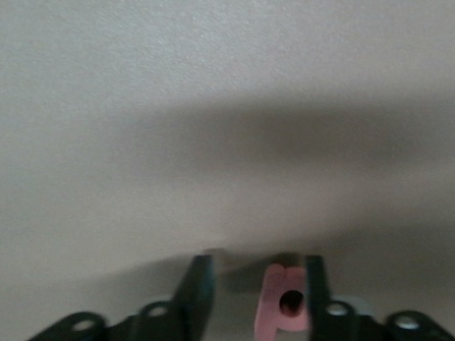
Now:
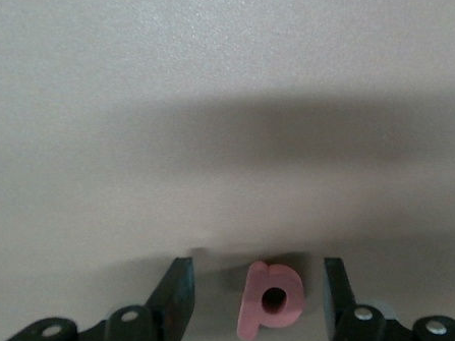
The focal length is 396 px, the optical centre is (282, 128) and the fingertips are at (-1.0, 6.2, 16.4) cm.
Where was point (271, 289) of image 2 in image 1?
[289, 292]
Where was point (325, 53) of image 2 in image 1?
[330, 68]
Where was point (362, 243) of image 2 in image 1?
[370, 243]
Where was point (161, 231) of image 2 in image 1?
[176, 233]
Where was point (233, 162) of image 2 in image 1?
[240, 163]
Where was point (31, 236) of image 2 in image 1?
[46, 244]
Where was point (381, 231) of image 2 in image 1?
[388, 232]
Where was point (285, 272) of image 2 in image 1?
[302, 274]
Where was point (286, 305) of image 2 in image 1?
[304, 308]
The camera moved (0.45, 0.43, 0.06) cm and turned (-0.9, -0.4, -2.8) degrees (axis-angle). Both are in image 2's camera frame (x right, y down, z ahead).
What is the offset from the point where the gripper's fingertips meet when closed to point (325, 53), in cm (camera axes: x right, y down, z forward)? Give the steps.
Match in image 1: (330, 68)
Lens distortion: small
Corrected for the turn = (330, 68) rotated by (0.9, 0.4, 2.8) degrees = (336, 64)
Disparity in x = 336 − 325 = 11 px
Pixels from centre = 336 − 282 = 54 px
Depth = (focal length × move right − pixels from centre × move ahead) ÷ disparity = (396 × 0.45 − 54 × 0.06) ÷ 11 = (178.2 − 3.24) ÷ 11 = 174.96 ÷ 11 = 15.9 cm
Right of the camera = (x − centre x) × depth ÷ focal length = (325 − 282) × 15.9 ÷ 396 = 1.7 cm
Down from the camera = (y − centre y) × depth ÷ focal length = (53 − 128) × 15.9 ÷ 396 = -3.0 cm
Offset = (right, down, depth) − fingertips = (1.7, -3.0, 15.9) − (-1.0, 6.2, 16.4) = (2.7, -9.2, -0.5) cm
Is that point where the fingertips would close? no
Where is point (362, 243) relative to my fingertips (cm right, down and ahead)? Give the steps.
Match in image 1: (370, 243)
Lens distortion: small
Corrected for the turn = (370, 243) rotated by (0.9, 0.4, 2.8) degrees = (367, 241)
Disparity in x = 367 − 362 = 5 px, too small to triangulate
Depth ≈ 16.5 cm
Right of the camera = (x − centre x) × depth ÷ focal length = (362 − 282) × 16.5 ÷ 396 = 3.3 cm
Down from the camera = (y − centre y) × depth ÷ focal length = (243 − 128) × 16.5 ÷ 396 = 4.8 cm
Offset = (right, down, depth) − fingertips = (3.3, 4.8, 16.5) − (-1.0, 6.2, 16.4) = (4.3, -1.4, 0.1) cm
Is that point where the fingertips would close? maybe
